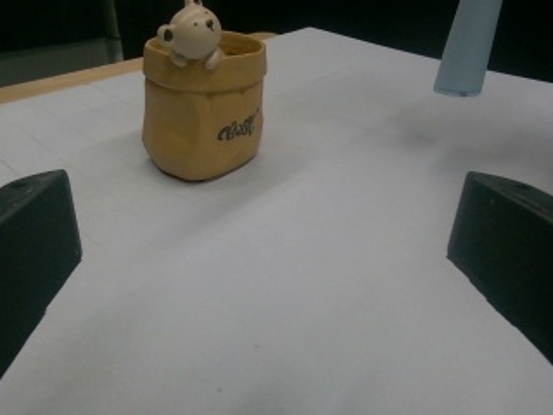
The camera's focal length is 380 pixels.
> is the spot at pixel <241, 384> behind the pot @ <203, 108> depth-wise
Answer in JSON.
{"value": false}
